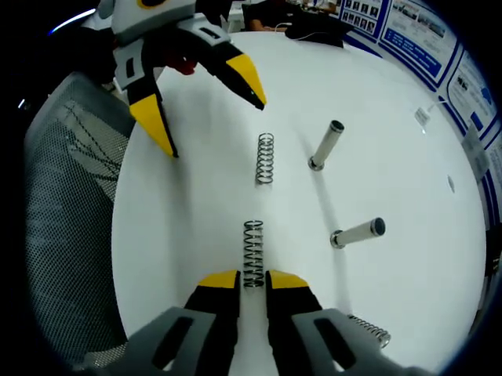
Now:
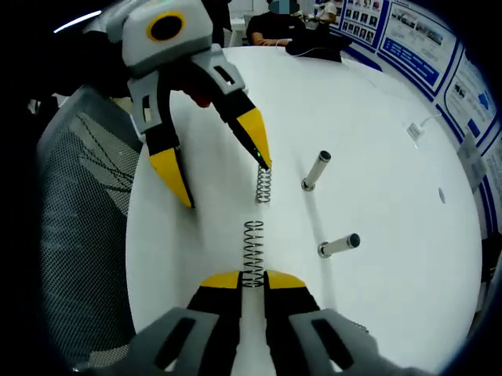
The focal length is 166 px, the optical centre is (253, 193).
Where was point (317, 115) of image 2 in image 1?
[321, 93]
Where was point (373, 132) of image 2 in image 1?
[381, 114]
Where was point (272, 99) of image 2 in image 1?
[272, 77]
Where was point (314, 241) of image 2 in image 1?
[325, 230]
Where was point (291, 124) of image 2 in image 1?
[294, 101]
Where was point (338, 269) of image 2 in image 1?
[353, 261]
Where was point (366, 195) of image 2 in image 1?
[379, 178]
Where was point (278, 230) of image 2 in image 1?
[283, 216]
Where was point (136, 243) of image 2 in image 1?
[122, 234]
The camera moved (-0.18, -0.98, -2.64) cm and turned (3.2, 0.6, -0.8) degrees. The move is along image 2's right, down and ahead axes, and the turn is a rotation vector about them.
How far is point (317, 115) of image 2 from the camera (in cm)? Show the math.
In image 1: (321, 93)
Lens distortion: too large to triangulate
Estimated depth ≈ 24.5 cm
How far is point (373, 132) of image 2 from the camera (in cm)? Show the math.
In image 1: (381, 114)
Lens distortion: too large to triangulate
Estimated depth ≈ 23.9 cm
